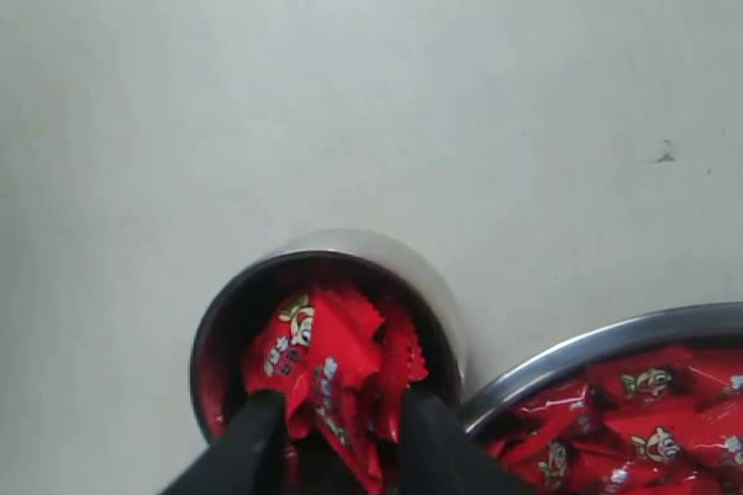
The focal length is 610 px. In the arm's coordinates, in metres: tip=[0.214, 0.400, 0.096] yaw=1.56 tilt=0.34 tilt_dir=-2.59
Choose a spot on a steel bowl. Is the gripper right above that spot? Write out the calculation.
Steel bowl: at (713, 321)
Spot straight below the gripper: (360, 397)
Gap right in the image ≈ 0.095 m
Gap up in the image ≈ 0.015 m
Image right, in the arm's axes = (cos(yaw), sin(yaw)) = (cos(1.56), sin(1.56)) = (0.011, 1.000)
Image up, in the arm's axes = (-sin(yaw), cos(yaw)) = (-1.000, 0.011)
Move = gap right * image right + gap up * image up = 0.095 * (0.011, 1.000) + 0.015 * (-1.000, 0.011) = (-0.014, 0.095) m
New position = tip + move = (0.214, 0.400) + (-0.014, 0.095) = (0.200, 0.495) m
Distance to move = sqrt((-0.014)^2 + 0.095^2) = 0.096 m
Lined up (within 0.02 m)? 0.096 >= 0.02, so no
